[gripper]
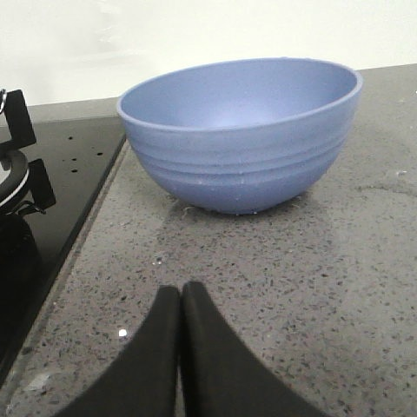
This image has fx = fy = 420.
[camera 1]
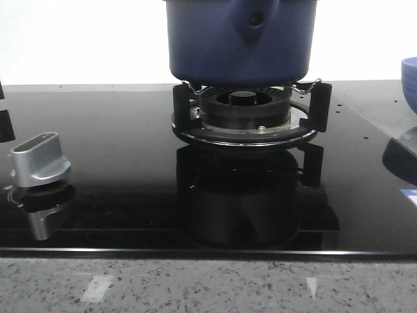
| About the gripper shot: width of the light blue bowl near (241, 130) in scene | 123 mm |
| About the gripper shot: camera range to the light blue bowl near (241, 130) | 204 mm |
